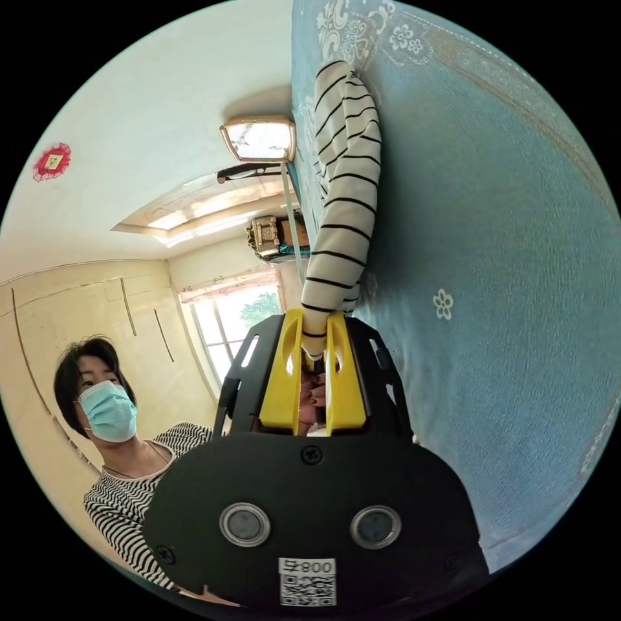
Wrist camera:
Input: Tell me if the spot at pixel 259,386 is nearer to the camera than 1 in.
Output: no
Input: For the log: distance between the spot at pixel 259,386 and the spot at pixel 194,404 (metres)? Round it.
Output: Estimated: 4.39 m.
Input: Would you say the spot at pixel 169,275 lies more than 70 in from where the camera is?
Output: yes
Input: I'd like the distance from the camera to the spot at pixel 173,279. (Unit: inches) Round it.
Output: Roughly 123 in.
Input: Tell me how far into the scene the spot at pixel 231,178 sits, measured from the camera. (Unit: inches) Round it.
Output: Maybe 41 in.
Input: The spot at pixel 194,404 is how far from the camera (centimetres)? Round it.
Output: Roughly 317 cm.
